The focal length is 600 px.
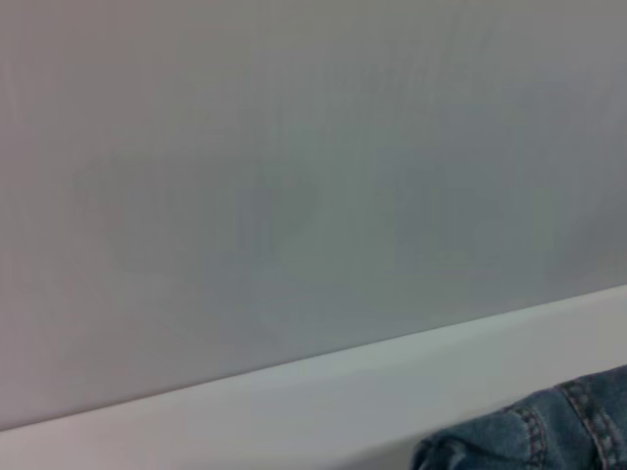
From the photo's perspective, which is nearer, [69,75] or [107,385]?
[69,75]

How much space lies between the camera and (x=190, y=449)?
11.86 inches

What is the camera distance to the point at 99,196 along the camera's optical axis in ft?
0.736

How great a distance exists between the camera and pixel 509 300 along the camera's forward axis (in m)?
0.374

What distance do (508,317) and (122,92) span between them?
27.8cm

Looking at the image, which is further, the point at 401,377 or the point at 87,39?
the point at 401,377

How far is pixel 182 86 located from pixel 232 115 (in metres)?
0.022

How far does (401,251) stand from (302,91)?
4.52 inches

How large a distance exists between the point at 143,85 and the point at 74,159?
0.120 feet

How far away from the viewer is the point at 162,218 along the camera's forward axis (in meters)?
0.241

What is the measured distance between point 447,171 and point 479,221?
0.047 m

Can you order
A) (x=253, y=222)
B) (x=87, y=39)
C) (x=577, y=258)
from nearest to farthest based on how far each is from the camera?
1. (x=87, y=39)
2. (x=253, y=222)
3. (x=577, y=258)

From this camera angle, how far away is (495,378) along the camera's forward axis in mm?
346

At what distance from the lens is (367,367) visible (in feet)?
1.129

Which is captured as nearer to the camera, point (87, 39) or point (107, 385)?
point (87, 39)

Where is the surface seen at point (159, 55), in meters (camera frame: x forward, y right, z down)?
(0.197, -0.048, -0.060)

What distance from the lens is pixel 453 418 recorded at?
12.79 inches

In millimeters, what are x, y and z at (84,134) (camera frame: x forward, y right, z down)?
(206, -76, -36)

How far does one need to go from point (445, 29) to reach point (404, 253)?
0.119m

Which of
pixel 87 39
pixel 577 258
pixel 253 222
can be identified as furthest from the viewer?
pixel 577 258

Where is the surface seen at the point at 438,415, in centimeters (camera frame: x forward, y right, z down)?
(32.5, 7.1, 9.6)

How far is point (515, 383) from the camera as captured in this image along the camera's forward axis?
13.56 inches

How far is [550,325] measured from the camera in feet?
1.237
